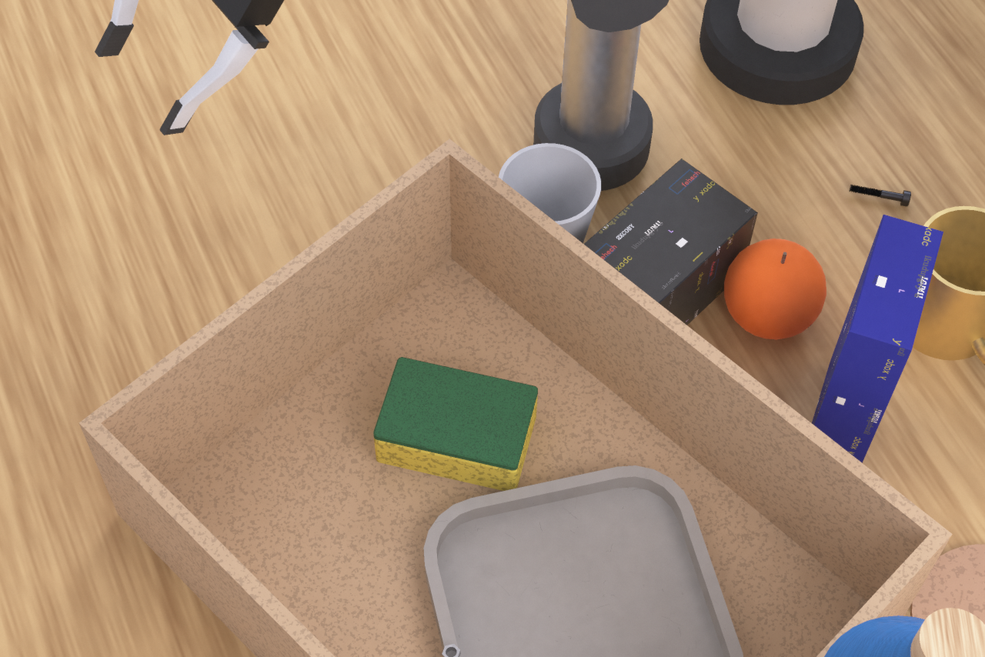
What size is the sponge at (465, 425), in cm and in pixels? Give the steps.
True span: about 9.7 cm
Edge pixels: (382, 407), (529, 440)
Span in pixels = sqrt((529 - 382)^2 + (440 - 407)^2) = 151 px
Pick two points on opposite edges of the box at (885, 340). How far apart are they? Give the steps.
True span: about 4.2 cm
Edge pixels: (843, 325), (911, 350)
Span in pixels = sqrt((911 - 843)^2 + (350 - 325)^2) = 72 px
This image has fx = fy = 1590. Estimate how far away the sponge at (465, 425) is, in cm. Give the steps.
Distance from the camera = focal length * true span / span in pixels = 1590 * 9.7 / 151 = 102.1 cm
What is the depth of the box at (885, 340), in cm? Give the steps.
Distance from the camera = focal length * true span / span in pixels = 1590 * 4.2 / 72 = 92.8 cm
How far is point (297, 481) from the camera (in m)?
1.030
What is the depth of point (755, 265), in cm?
105.6
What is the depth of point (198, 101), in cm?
100.7
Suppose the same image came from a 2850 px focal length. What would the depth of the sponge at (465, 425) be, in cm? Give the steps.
Distance from the camera = focal length * true span / span in pixels = 2850 * 9.7 / 151 = 183.1 cm
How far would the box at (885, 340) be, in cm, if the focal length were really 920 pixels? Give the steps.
Distance from the camera = focal length * true span / span in pixels = 920 * 4.2 / 72 = 53.7 cm
